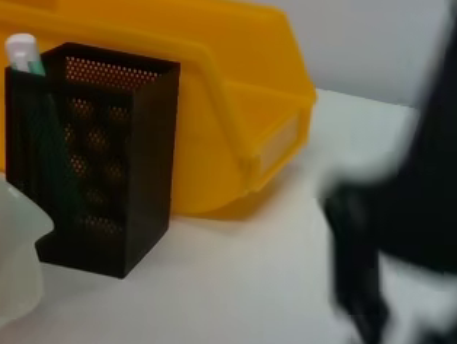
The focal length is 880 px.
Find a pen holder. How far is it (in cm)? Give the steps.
Location: (90, 156)
Opposite edges: (79, 269), (94, 46)
Apparent span = √((94 − 79)² + (269 − 46)²) = 224 px
Actual span ≈ 13.1 cm
Depth = focal length × actual span / apparent span = 880 × 13.1 / 224 = 51.5 cm
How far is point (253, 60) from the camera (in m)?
0.646
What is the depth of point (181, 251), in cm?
53.4
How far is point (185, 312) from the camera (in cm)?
47.3
